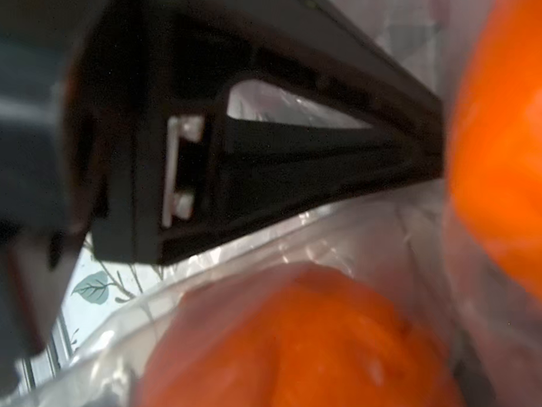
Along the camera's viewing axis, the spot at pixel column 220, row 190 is 9cm out.
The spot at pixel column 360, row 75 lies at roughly 8cm from the camera.
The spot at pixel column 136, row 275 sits 19cm from the camera.
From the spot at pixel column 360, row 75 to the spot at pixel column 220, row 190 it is 4cm.
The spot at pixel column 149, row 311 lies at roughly 18cm from the camera.
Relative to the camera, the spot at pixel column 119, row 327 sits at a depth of 19cm.
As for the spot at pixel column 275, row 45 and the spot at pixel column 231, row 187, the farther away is the spot at pixel column 231, row 187.
